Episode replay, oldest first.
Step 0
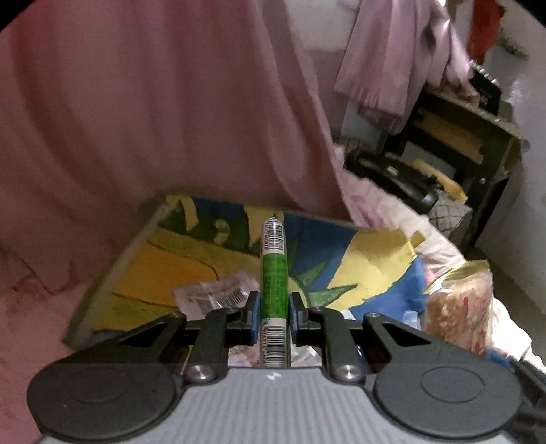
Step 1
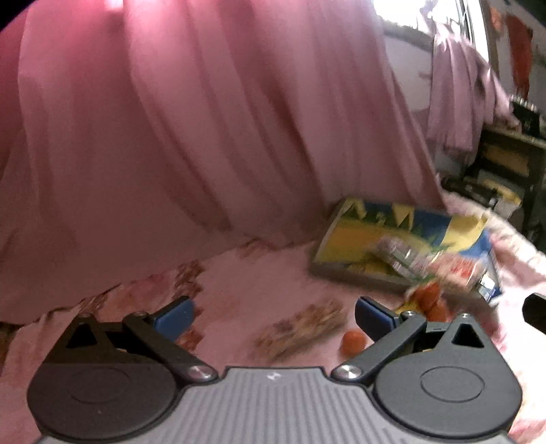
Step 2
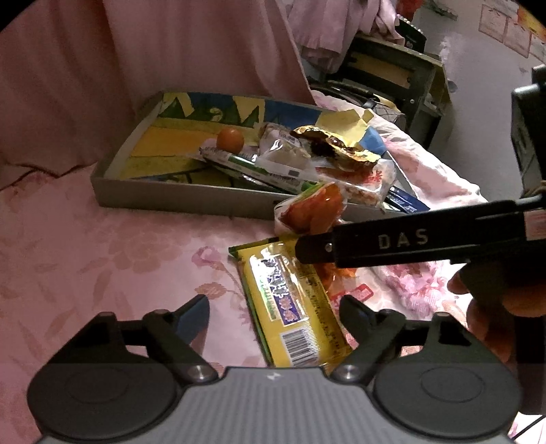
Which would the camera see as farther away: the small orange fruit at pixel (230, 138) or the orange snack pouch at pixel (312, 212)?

small orange fruit

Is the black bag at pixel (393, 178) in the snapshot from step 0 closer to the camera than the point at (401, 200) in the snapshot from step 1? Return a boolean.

true

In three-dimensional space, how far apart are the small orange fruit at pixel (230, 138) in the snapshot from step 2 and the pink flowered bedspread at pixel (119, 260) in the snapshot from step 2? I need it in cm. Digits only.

17.1

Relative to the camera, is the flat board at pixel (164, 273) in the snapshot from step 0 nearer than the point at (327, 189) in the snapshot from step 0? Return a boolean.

true

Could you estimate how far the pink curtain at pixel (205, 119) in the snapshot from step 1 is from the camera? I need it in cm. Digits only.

43.5

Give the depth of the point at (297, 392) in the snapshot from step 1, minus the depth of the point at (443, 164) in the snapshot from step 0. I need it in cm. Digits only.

-50.6

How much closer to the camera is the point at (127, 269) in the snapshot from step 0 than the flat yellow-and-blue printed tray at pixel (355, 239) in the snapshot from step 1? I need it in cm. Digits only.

24.1

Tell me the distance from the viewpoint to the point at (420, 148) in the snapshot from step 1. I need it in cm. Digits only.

47.6

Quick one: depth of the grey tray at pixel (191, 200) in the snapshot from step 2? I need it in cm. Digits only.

21.1

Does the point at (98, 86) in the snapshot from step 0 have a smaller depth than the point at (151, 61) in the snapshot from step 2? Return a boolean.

true

